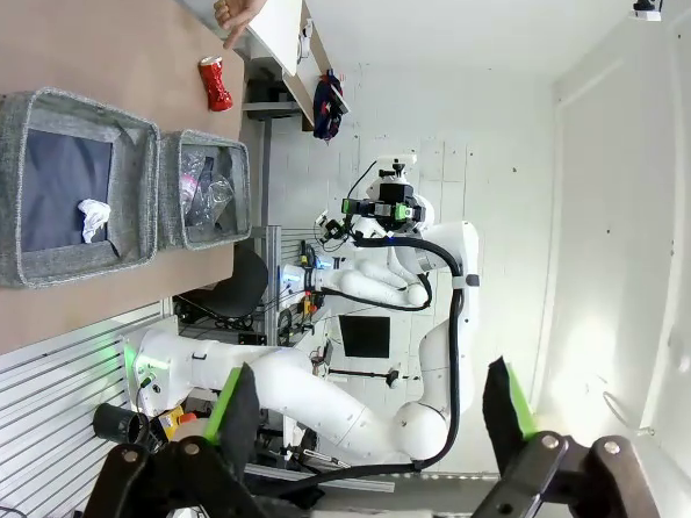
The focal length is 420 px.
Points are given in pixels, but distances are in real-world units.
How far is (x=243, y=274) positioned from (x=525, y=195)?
2.695 meters

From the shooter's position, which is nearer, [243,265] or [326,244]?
[243,265]

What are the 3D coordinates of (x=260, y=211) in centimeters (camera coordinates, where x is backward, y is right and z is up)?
(-389.5, -79.7, 44.3)

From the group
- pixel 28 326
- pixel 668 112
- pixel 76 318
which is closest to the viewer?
pixel 28 326

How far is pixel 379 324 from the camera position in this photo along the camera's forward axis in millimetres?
3010

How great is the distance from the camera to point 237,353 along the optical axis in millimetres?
893

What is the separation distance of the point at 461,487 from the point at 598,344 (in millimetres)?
2177

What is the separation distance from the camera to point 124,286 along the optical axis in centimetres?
64.9

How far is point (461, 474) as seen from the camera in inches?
147.60

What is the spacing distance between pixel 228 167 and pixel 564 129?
126.33 inches

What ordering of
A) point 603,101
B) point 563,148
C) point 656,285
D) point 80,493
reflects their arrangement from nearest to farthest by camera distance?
point 80,493 → point 656,285 → point 603,101 → point 563,148

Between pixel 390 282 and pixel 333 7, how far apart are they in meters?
1.866

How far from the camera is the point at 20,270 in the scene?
347 millimetres

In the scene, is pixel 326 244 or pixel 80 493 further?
pixel 326 244

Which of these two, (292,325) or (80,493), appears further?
(292,325)

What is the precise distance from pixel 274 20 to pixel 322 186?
2.557 metres

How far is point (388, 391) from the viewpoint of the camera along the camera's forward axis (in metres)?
3.818

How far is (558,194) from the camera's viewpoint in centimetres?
336.6

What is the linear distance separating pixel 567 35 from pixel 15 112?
9.979 feet

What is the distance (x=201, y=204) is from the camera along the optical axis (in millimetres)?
830

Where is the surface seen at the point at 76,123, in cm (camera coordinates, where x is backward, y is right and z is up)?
(-48.3, -37.6, 19.0)

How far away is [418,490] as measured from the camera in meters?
3.613

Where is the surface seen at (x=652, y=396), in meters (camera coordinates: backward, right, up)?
(-1.653, 1.557, -0.695)
